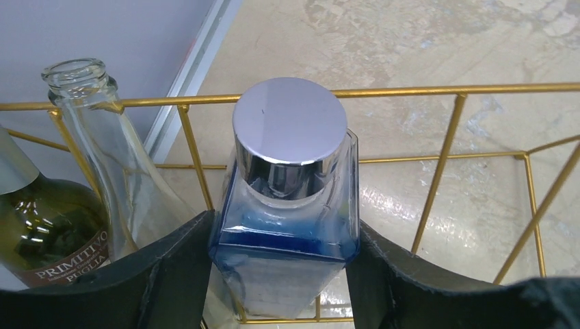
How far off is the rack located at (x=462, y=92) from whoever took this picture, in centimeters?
16.7 cm.
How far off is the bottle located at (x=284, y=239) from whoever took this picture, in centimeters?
10.1 cm.
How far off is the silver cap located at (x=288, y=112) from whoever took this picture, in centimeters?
8.9 cm.
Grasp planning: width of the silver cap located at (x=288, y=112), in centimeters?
3.1 cm.
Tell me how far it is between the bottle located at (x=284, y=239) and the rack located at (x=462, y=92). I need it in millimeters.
137 mm.
